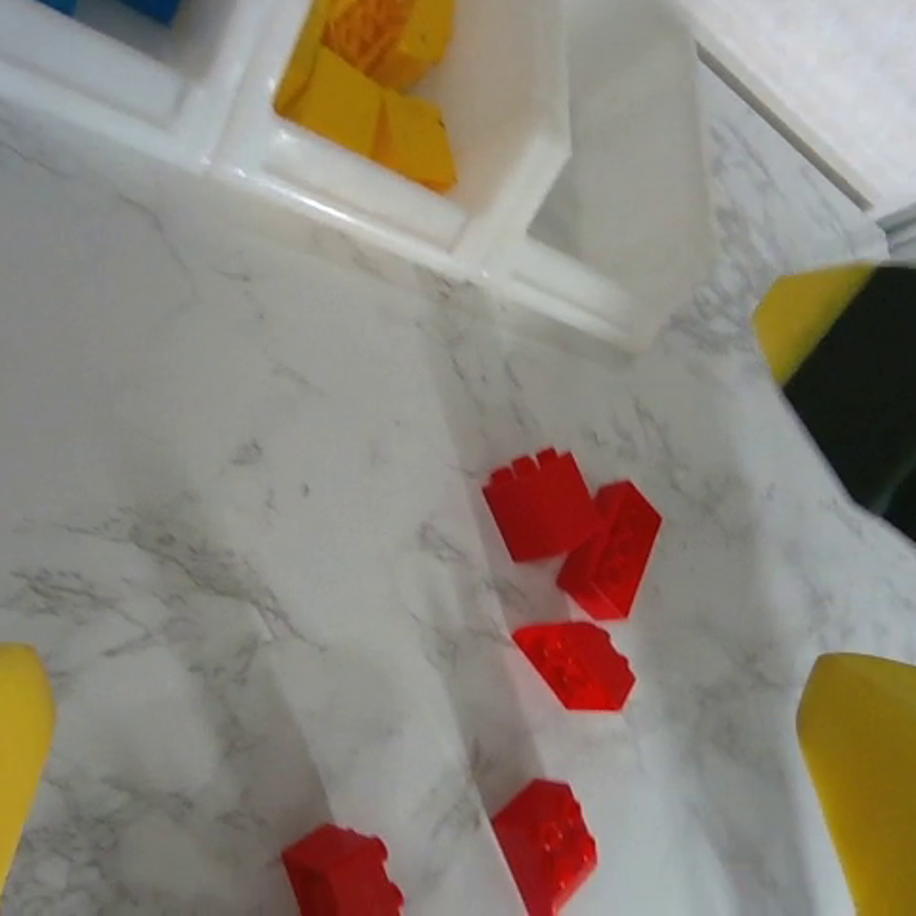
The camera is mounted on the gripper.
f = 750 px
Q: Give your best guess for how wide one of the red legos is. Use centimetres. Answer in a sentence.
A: The real width of one of the red legos is roughly 4.6 centimetres.
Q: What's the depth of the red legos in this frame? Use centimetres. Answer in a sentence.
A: From the viewpoint of this photo, the red legos is 32.1 centimetres away.
